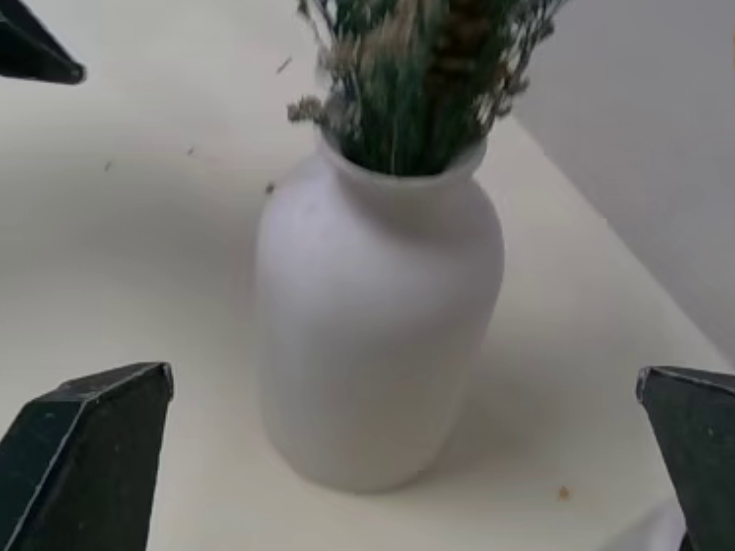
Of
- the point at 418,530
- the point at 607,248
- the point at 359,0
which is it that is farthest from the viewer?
the point at 607,248

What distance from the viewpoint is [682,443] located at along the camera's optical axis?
0.09 m

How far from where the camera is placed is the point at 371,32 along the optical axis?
7.39 inches

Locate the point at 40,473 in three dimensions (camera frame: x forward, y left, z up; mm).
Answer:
(65, 28, -17)

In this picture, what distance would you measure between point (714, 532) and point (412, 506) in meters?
0.21

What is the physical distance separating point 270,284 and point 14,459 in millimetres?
164

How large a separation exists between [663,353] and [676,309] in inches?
1.19

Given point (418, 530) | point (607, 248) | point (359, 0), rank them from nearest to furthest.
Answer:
point (359, 0), point (418, 530), point (607, 248)

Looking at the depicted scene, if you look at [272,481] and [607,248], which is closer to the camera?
[272,481]

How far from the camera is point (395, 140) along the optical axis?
208mm

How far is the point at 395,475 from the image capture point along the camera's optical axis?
281mm

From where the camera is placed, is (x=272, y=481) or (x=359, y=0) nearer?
(x=359, y=0)

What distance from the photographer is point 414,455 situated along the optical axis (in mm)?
274

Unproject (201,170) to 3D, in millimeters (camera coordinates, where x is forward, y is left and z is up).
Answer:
(395, 84, 53)

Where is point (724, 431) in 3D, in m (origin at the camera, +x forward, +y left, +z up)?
(0.085, -0.039, -0.017)

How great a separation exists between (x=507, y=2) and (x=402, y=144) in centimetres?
4.6

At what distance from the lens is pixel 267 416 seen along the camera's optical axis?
0.940ft

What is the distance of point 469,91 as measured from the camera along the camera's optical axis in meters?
0.20

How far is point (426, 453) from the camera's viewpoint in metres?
0.28

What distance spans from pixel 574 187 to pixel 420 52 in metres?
0.27

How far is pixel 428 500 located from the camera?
29.4cm
